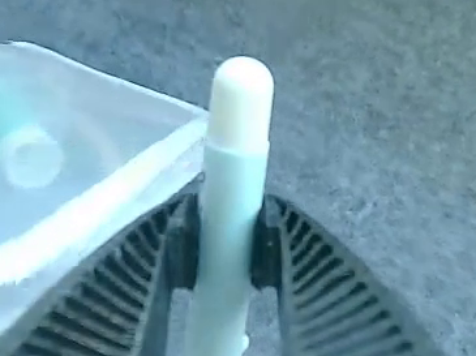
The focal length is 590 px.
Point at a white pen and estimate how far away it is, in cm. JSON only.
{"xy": [231, 164], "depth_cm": 11.9}
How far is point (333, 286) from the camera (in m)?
0.099
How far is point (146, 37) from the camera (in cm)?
31.5
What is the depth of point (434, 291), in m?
0.268
